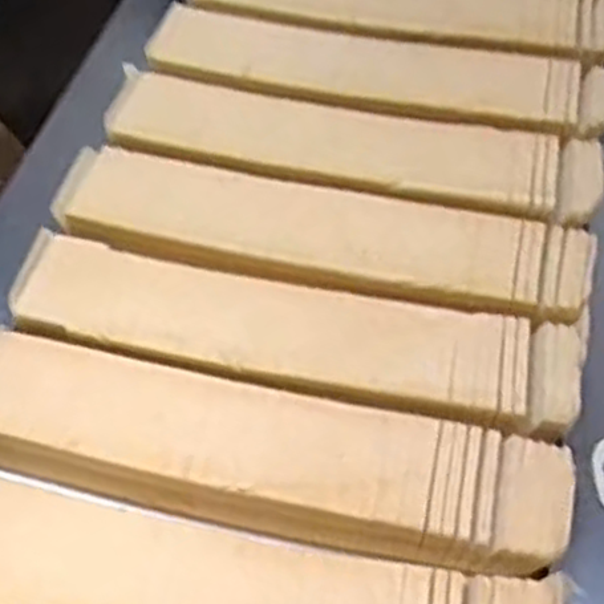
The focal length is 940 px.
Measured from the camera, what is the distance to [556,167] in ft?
2.274

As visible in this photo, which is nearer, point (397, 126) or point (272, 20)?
point (397, 126)

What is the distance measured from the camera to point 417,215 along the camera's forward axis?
0.667 meters

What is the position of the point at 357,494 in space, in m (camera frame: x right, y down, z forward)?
(0.033, 0.113, 0.548)

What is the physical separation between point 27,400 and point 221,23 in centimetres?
36.3

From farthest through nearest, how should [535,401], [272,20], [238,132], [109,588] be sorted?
[272,20] → [238,132] → [535,401] → [109,588]

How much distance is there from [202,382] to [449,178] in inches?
10.11

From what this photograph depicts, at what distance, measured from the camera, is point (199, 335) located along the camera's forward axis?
0.622m

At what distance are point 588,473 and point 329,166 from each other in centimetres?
29.2

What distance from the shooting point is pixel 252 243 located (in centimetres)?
66.5

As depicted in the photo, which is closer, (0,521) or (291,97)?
(0,521)

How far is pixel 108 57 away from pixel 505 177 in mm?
358

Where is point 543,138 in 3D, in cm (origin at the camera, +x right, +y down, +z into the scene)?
(18.1, -12.3, 71.0)

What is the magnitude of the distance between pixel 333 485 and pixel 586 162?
31.8 centimetres

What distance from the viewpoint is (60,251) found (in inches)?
25.82

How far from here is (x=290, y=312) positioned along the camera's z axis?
24.50 inches

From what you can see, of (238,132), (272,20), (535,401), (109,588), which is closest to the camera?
(109,588)

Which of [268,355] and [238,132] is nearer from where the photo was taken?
[268,355]

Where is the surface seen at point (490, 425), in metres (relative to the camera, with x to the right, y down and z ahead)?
(0.119, 0.078, 0.593)

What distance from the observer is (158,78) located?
73.3cm

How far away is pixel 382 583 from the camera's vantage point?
520 millimetres

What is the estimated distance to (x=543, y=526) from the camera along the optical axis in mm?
543

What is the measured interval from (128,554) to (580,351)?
0.314m
